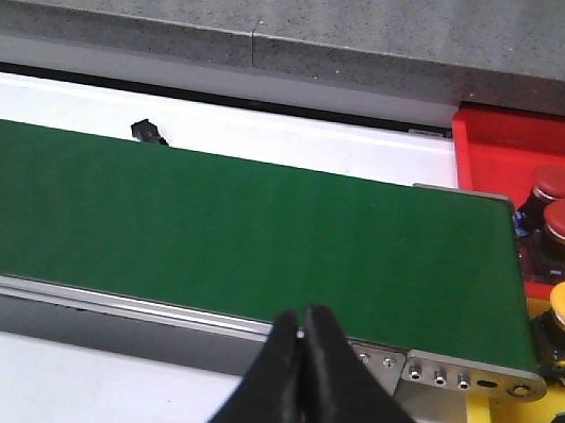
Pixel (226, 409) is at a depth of 76 millimeters.
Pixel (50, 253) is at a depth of 349 millimeters.
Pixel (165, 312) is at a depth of 327 millimeters.
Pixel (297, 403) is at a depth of 82 millimeters.
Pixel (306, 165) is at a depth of 535 millimeters.
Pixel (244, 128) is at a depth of 574 millimeters.
